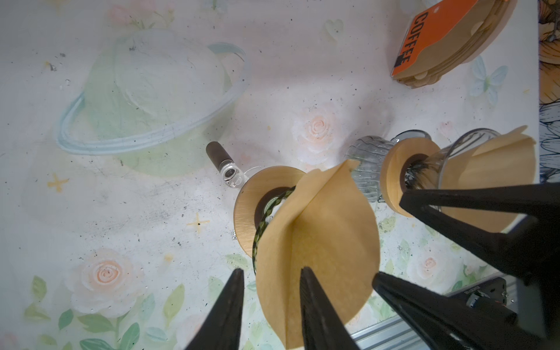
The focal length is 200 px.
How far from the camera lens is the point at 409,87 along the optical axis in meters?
0.376

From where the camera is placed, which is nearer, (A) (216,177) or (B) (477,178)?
(B) (477,178)

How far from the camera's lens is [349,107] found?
351 mm

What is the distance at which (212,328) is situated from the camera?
0.062 metres

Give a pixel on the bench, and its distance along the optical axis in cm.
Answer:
(121, 197), 28.0 cm

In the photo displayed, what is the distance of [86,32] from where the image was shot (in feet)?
0.846

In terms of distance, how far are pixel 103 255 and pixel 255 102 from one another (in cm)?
30.4

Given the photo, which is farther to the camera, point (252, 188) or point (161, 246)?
point (161, 246)

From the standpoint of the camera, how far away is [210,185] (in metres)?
0.306

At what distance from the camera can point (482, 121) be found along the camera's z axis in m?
0.425

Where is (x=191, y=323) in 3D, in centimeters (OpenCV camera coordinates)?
(-13.0, 23.1, 31.4)

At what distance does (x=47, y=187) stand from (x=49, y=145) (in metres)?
0.052

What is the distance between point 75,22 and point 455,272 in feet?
2.605

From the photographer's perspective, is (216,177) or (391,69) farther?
(391,69)

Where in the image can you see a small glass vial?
(224, 163)

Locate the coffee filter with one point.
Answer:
[327,236]

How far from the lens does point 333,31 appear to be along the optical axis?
335 mm

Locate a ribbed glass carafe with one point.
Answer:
[367,163]

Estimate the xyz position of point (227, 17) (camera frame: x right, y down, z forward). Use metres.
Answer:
(-0.068, -0.212, 0.295)

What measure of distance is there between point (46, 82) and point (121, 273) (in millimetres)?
258

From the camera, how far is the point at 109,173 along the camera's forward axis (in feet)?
0.902
